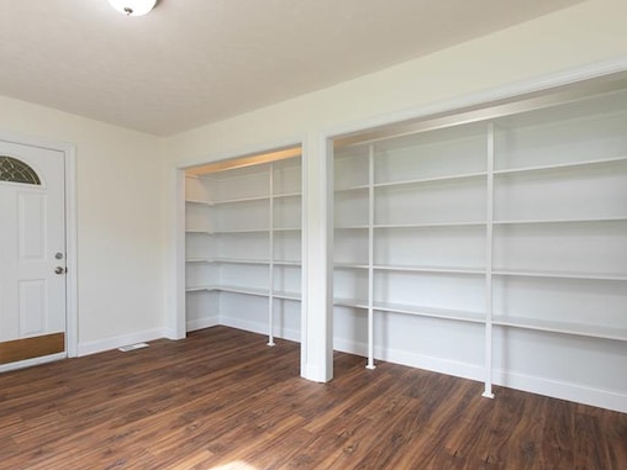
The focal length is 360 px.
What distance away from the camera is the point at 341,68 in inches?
108

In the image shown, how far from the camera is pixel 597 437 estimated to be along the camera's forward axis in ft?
7.46

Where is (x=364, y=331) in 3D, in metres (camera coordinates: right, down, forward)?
(0.54, 1.04, 3.87)

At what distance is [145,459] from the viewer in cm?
192

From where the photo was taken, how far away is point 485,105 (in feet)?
7.90

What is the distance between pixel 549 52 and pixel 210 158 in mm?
3027

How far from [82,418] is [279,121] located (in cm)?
284

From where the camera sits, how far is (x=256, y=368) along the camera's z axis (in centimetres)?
342

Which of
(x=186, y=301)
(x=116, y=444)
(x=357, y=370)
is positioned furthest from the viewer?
(x=186, y=301)

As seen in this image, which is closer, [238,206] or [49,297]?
[49,297]

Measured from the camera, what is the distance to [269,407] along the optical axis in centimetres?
259

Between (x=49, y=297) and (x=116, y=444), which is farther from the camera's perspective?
(x=49, y=297)

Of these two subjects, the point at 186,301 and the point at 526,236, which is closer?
the point at 526,236

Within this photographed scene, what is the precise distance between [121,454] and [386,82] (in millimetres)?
3027

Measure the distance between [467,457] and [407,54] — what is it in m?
2.58

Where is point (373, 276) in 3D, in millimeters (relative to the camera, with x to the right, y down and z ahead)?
(611, 439, 3737)

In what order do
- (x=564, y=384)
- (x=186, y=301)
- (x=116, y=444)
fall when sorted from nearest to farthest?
(x=116, y=444) → (x=564, y=384) → (x=186, y=301)

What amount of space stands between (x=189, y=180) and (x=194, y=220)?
1.80 feet

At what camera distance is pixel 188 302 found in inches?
190

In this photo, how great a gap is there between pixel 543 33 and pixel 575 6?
17cm

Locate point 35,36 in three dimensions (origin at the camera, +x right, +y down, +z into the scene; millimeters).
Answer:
(-1750, -1246, 2186)

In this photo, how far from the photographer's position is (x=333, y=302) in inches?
135

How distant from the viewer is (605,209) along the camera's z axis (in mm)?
2763
